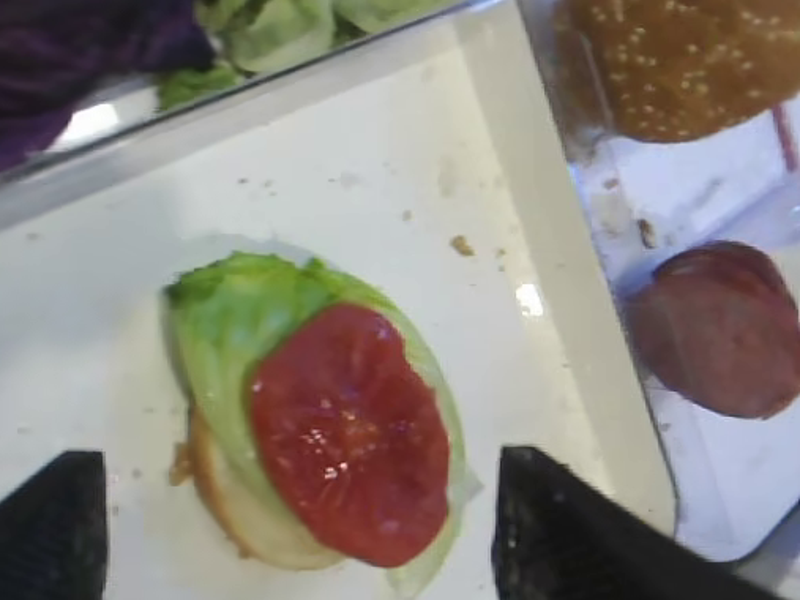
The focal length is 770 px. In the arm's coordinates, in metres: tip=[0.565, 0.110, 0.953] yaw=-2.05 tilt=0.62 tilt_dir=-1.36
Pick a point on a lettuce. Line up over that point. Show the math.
Lettuce: pixel (223, 315)
Where the gripper would land: (99, 421)
Gap right in the picture ~ 0.030 m
Gap up in the picture ~ 0.030 m
Picture right, in the arm's axes = (cos(yaw), sin(yaw)) = (cos(-2.05), sin(-2.05)) = (-0.461, -0.887)
Picture up, in the arm's axes = (-sin(yaw), cos(yaw)) = (0.887, -0.461)
Move = gap right * picture right + gap up * picture up = 0.030 * (-0.461, -0.887) + 0.030 * (0.887, -0.461) = (0.013, -0.040) m
Target = tip + move = (0.565, 0.110) + (0.013, -0.040) = (0.578, 0.070) m
Distance to move = sqrt(0.013**2 + (-0.040)**2) = 0.042 m
Lined up already (within 0.02 m)? 0.042 >= 0.02, so no
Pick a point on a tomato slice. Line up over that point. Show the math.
Tomato slice: pixel (347, 431)
Where the gripper would land: (99, 421)
Gap right in the picture ~ 0.064 m
Gap up in the picture ~ -0.004 m
Picture right, in the arm's axes = (cos(yaw), sin(yaw)) = (cos(-2.05), sin(-2.05)) = (-0.461, -0.887)
Picture up, in the arm's axes = (-sin(yaw), cos(yaw)) = (0.887, -0.461)
Move = gap right * picture right + gap up * picture up = 0.064 * (-0.461, -0.887) + (-0.004) * (0.887, -0.461) = (-0.033, -0.055) m
Target = tip + move = (0.565, 0.110) + (-0.033, -0.055) = (0.532, 0.055) m
Distance to move = sqrt((-0.033)**2 + (-0.055)**2) = 0.064 m
Lined up already (within 0.02 m)? 0.064 >= 0.02, so no
